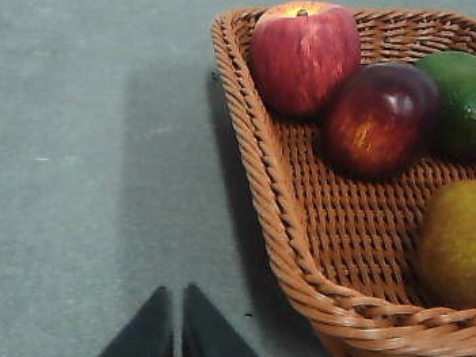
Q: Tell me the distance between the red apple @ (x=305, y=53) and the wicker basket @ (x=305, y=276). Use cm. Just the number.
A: 18.9
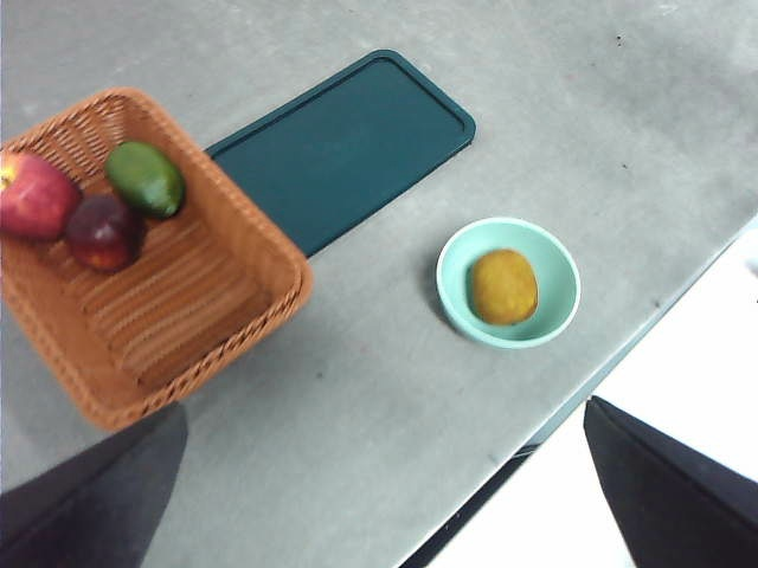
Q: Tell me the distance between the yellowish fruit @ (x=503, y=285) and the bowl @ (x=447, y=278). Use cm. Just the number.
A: 5.3
